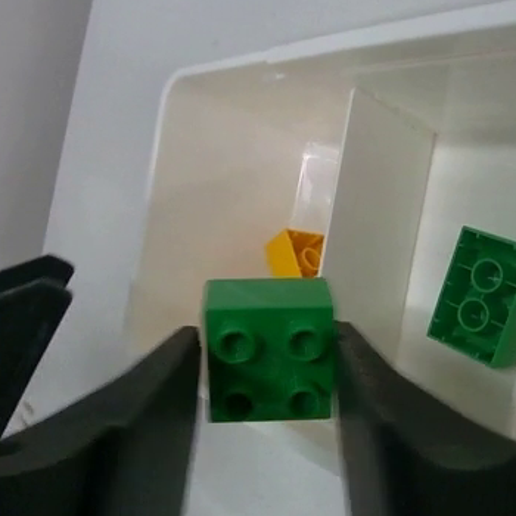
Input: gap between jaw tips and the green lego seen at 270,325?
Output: about 0.5 in
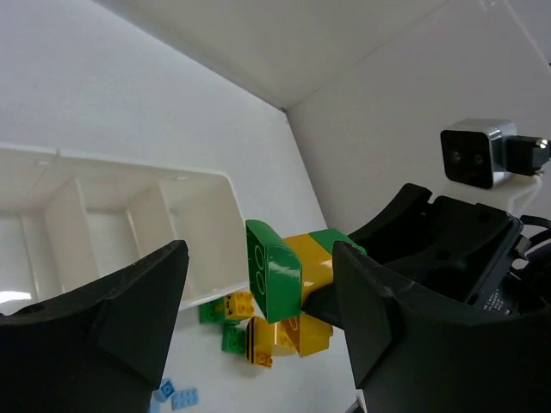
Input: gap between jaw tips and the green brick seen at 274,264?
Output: about 0.8 in
